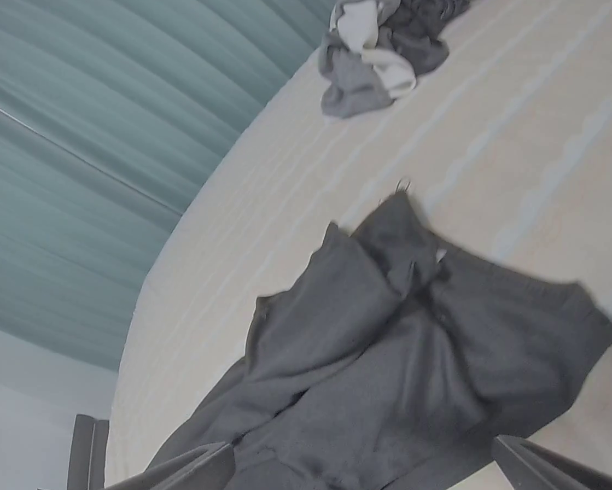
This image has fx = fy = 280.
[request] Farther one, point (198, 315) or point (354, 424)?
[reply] Point (198, 315).
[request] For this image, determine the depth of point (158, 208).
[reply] Roughly 166.1 cm.
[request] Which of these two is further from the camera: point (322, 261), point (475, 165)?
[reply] That would be point (322, 261).
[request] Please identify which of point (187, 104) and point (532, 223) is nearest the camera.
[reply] Pretty sure it's point (532, 223).
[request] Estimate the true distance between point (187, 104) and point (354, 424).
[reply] About 169.1 cm apart.
